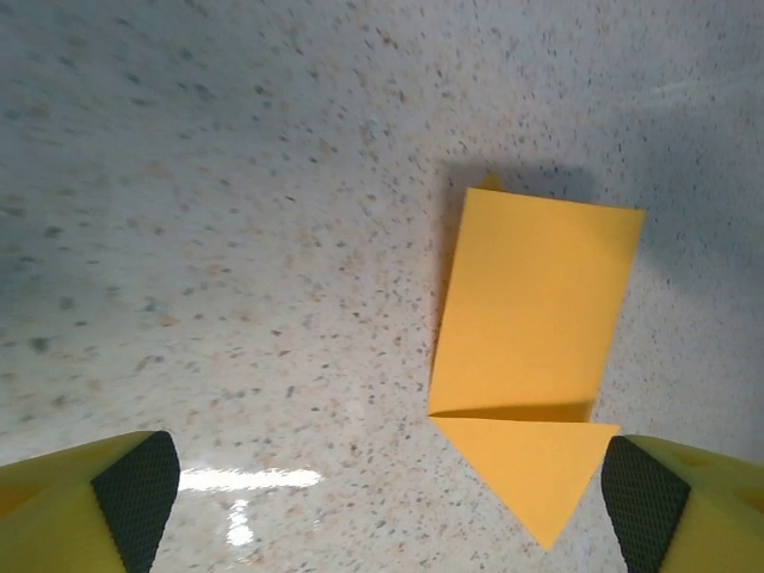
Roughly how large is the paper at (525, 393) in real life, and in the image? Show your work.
True size ≈ 15.4 cm
Edge pixels: (505, 504), (562, 201)
Apparent size = √((562 − 505)² + (504 − 201)²) = 308 px
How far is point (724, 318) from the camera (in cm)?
38.2
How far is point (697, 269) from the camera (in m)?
0.339
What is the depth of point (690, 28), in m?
0.284
